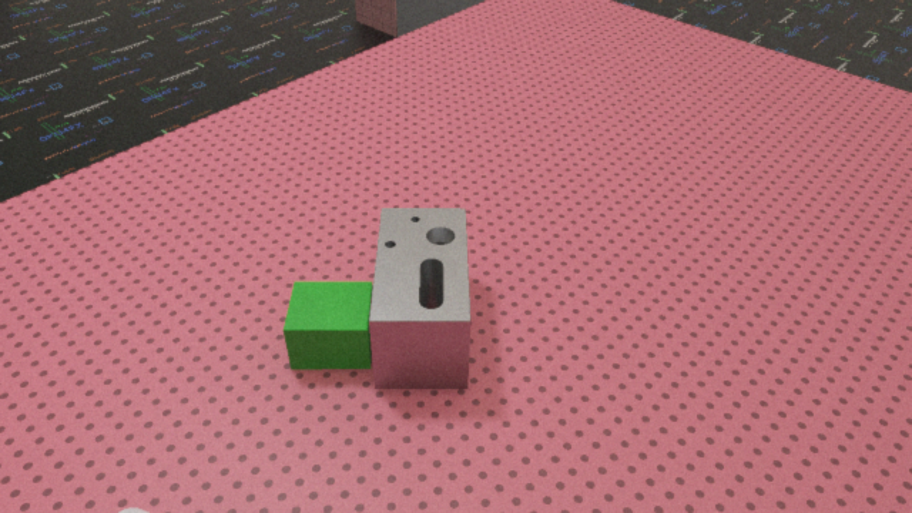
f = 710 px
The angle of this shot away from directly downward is 50 deg.
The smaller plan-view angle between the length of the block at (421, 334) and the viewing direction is 2 deg.
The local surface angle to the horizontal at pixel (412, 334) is 90 deg.
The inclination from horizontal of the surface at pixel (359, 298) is 0 deg.
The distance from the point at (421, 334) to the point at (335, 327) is 7 cm.
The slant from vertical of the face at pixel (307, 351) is 0 deg.
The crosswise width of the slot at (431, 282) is 2 cm.
